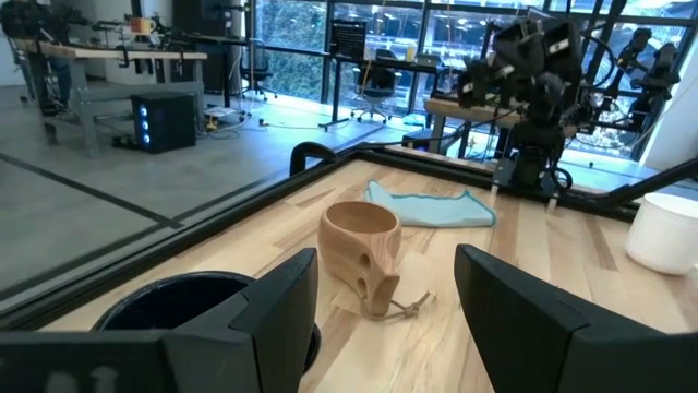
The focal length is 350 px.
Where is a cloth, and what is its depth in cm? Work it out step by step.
Position in the image: (422, 211)
Opposite edges: (367, 200), (496, 216)
Size in pixels = √((496 − 367)² + (216 − 200)²) = 130 px
True size ≈ 20.8 cm
Distance = focal length × true size / size in pixels = 350 × 20.8 / 130 = 56.0 cm
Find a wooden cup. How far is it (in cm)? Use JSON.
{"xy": [360, 239], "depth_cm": 35.1}
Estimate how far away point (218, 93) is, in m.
4.136
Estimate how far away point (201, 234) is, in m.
0.442
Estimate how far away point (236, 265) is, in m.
0.402
